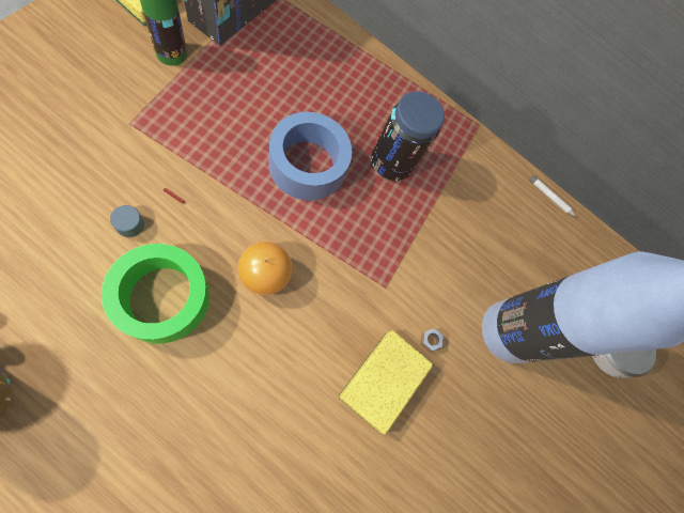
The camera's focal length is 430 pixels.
- What's the depth to the surface at (577, 323)?
1. 3.557 m
2. 0.865 m
3. 0.426 m
4. 1.754 m
- 3
- What's the distance to the pen located at (552, 196) from the camera position?
1. 1.303 m
2. 2.496 m
3. 0.680 m
- 3
- What's the distance to the cylinder located at (127, 221) from the camera position?
1. 0.530 m
2. 0.154 m
3. 0.286 m
- 1
- So which is further, the surface at (618, 192) or the surface at (131, 237)?
1. the surface at (618, 192)
2. the surface at (131, 237)
- 1
- What's the camera's distance to the surface at (189, 20)?
1. 0.653 m
2. 0.320 m
3. 0.157 m
- 1
- Depth to the surface at (453, 181), please.
1. 0.158 m
2. 0.665 m
3. 0.077 m
4. 0.324 m
- 2
- What's the camera-distance offset of the surface at (359, 277) beyond the surface at (172, 254)?
1. 0.023 m
2. 0.086 m
3. 0.166 m
4. 0.044 m
- 2
